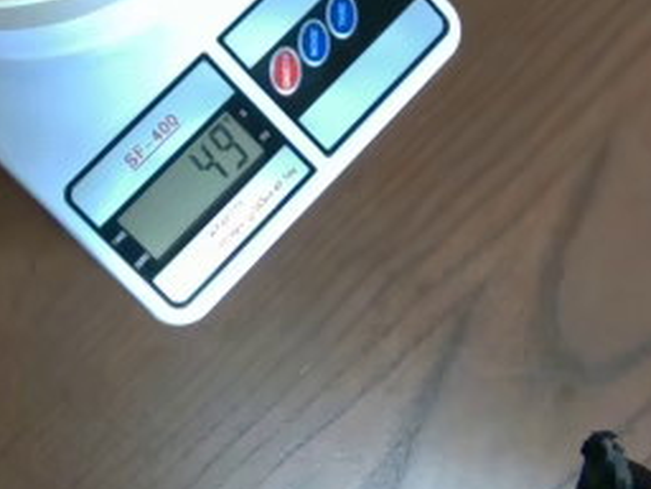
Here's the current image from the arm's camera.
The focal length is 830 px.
<question>What's the distance to point (512,222) from the camera position?
Options: 0.316 m | 0.197 m</question>
<answer>0.316 m</answer>
<question>Which is closer to the camera if you compare point (189,1) and point (514,70)?
Options: point (514,70) | point (189,1)</question>
<answer>point (189,1)</answer>
<question>what depth is point (397,154) at
Options: 0.308 m | 0.531 m</question>
<answer>0.308 m</answer>
<question>Quick one: depth of point (57,424)?
Options: 0.269 m | 0.393 m</question>
<answer>0.269 m</answer>
<question>Need depth of point (377,148) from the camera.
Options: 0.306 m | 0.482 m</question>
<answer>0.306 m</answer>
